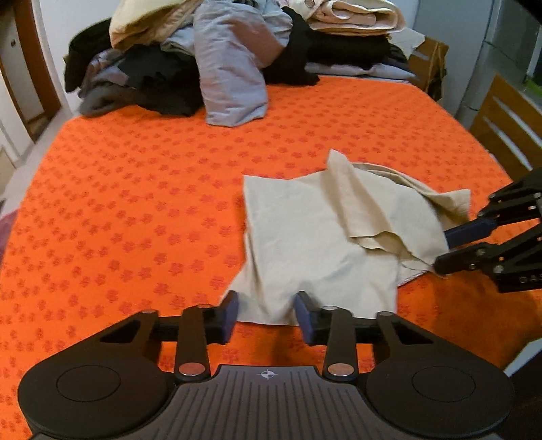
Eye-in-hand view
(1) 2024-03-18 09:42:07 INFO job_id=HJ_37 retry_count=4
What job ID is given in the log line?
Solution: The job ID is HJ_37.
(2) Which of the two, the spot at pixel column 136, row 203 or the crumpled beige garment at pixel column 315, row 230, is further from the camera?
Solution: the spot at pixel column 136, row 203
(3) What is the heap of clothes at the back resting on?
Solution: The table
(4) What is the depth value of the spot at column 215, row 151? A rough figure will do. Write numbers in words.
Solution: twenty-eight centimetres
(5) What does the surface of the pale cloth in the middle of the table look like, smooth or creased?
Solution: Creased and folded
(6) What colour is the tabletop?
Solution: Orange
